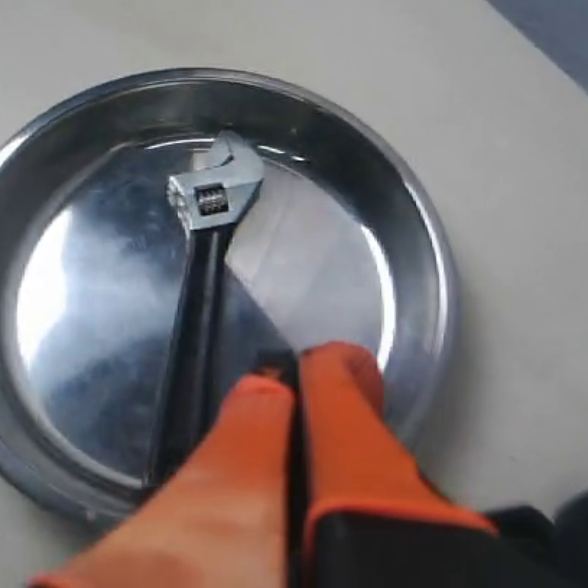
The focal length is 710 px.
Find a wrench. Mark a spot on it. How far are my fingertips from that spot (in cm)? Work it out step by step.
Where the fingertips would meet: at (298, 397), depth ≈ 12.0 cm
Wrench: at (202, 285), depth ≈ 34.5 cm
Forward = object depth − fingertip depth = 34.5 − 12.0 = 22.5 cm
Right of the fingertips ≈ -4.7 cm
Down from the fingertips ≈ 0.6 cm
Distance = √(forward² + right² + down²) = √(22.5² + (-4.7)² + 0.6²) = 23.0 cm
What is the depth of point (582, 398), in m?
0.364
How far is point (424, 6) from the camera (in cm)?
48.8
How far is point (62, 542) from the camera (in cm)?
29.4
